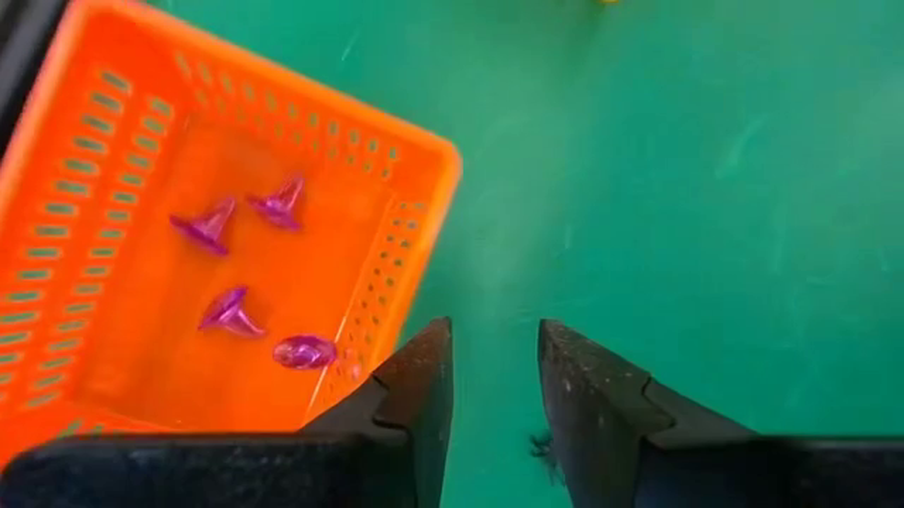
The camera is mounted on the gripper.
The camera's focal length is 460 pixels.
Move the jaws to point at the black spider: how far each way? -> 1.1in to the right, then 4.2in down
After a 7in push forward along its pointing axis, is the end effector still shy of the black spider? Yes or no? -> no
